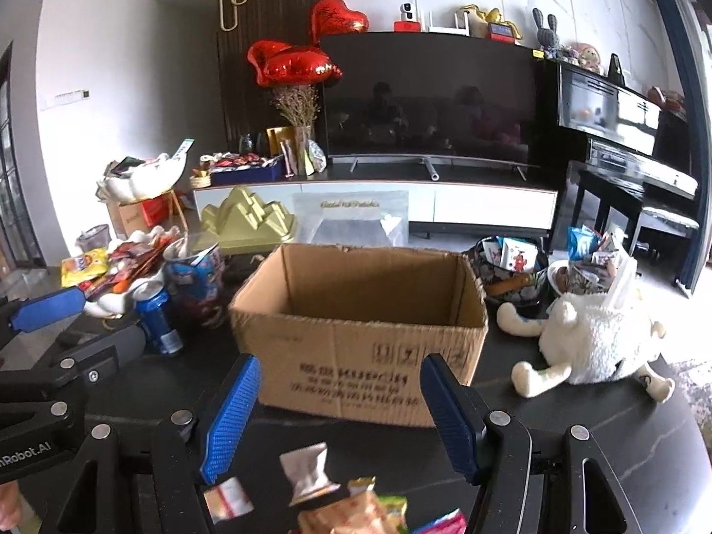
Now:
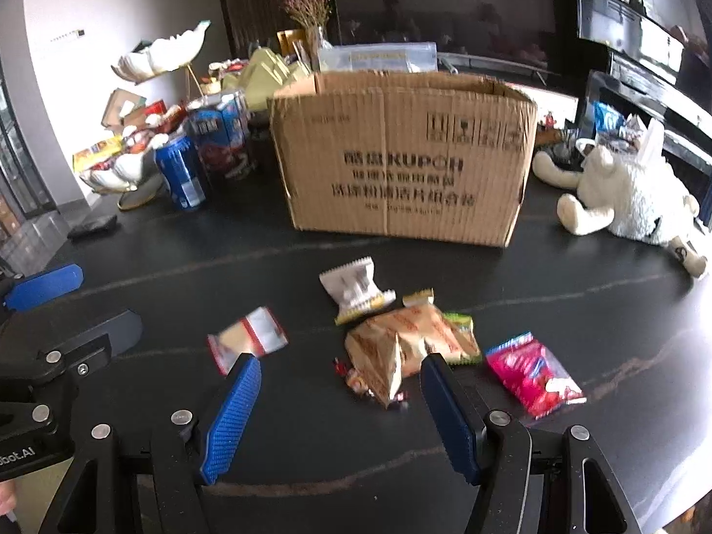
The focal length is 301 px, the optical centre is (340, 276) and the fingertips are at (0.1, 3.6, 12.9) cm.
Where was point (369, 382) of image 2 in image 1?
out of view
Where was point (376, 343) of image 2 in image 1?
[319, 527]
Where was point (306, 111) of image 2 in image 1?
[264, 328]
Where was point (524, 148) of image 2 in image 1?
[468, 363]
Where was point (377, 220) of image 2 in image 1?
[331, 409]
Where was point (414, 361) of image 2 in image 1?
out of view
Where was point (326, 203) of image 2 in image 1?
[285, 393]
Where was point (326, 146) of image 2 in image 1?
[283, 356]
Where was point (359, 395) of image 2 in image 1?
out of view
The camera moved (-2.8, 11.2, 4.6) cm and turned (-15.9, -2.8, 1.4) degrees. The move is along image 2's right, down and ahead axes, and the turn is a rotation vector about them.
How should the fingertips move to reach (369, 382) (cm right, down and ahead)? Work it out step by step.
Same point in image 1: out of view, so can't triangulate
Depth ≈ 18.9 cm
Right of the camera ≈ 1.9 cm
Down from the camera ≈ 7.0 cm
Offset = (right, down, depth) − fingertips = (1.9, 7.0, 18.9) − (0.1, 3.6, 12.9) = (1.8, 3.4, 6.0) cm
Between the fingers? no
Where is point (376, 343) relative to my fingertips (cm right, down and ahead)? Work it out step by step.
Same point in image 1: (319, 527)
Lens distortion: too large to triangulate
Depth ≈ 19.1 cm
Right of the camera ≈ 2.4 cm
Down from the camera ≈ 4.4 cm
Offset = (right, down, depth) − fingertips = (2.4, 4.4, 19.1) − (0.1, 3.6, 12.9) = (2.3, 0.8, 6.2) cm
Between the fingers? no
